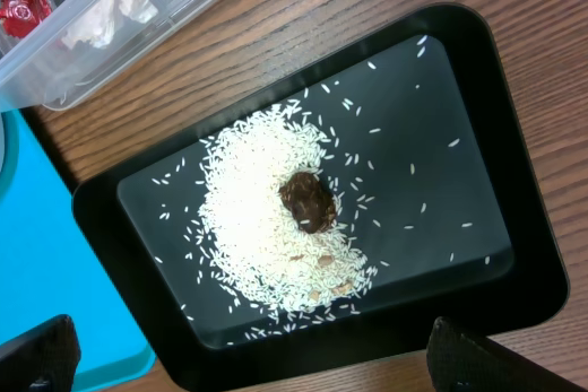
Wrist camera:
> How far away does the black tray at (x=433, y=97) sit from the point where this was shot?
Roughly 216 millimetres.
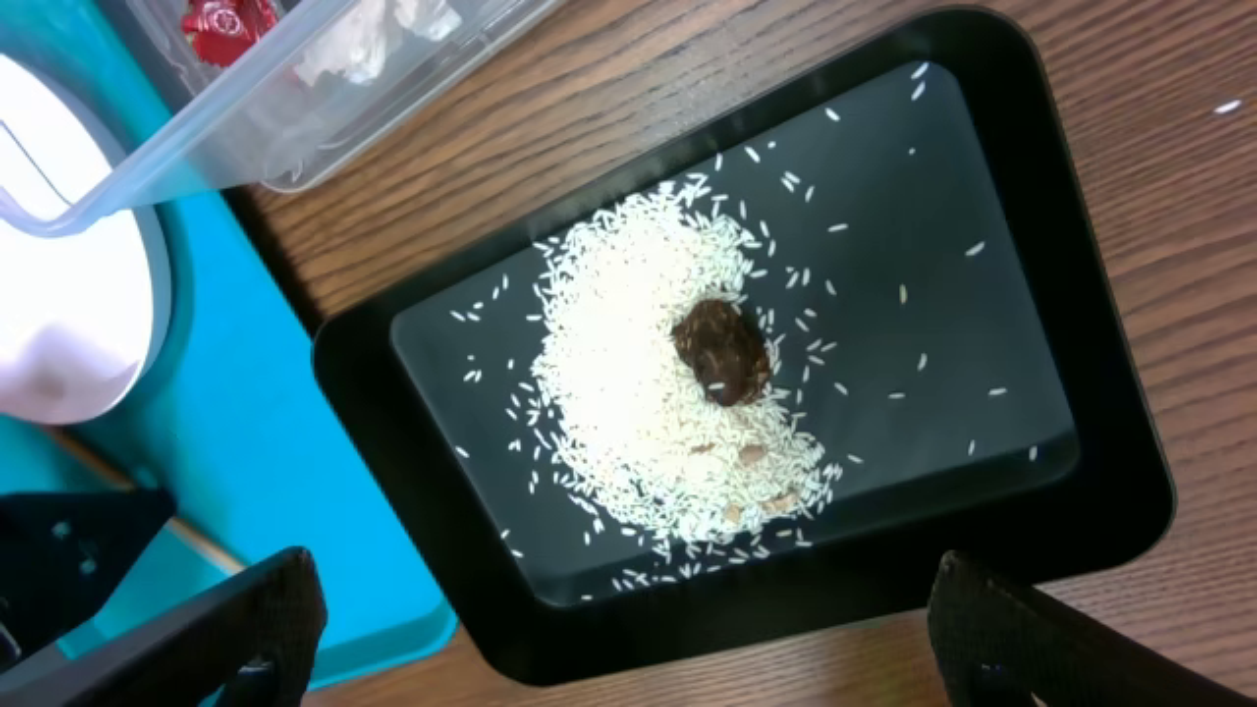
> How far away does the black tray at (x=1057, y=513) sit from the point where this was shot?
Roughly 237 millimetres.
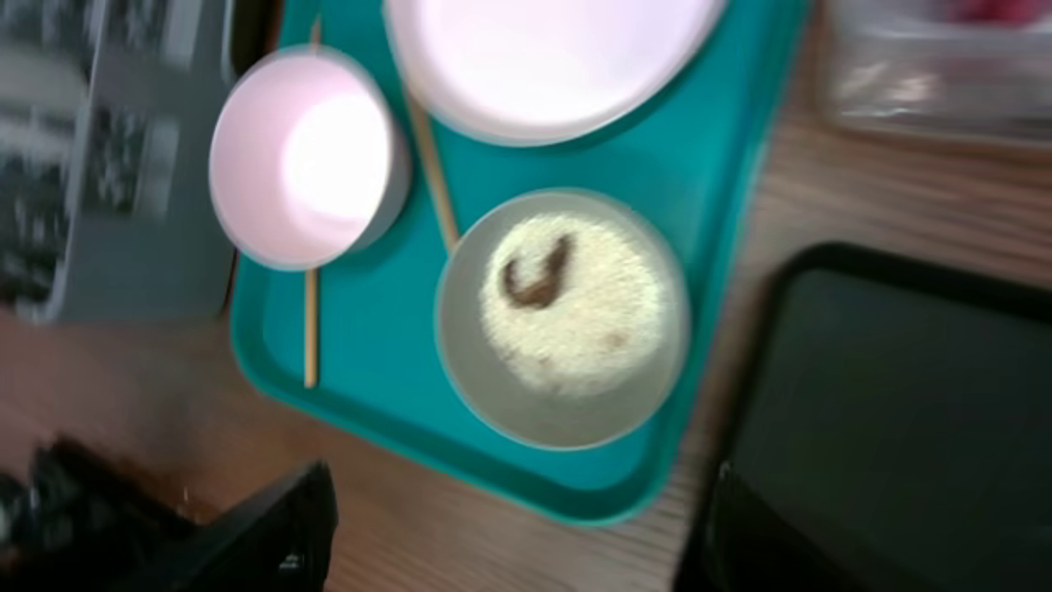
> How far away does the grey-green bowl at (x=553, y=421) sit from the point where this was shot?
Roughly 265 millimetres.
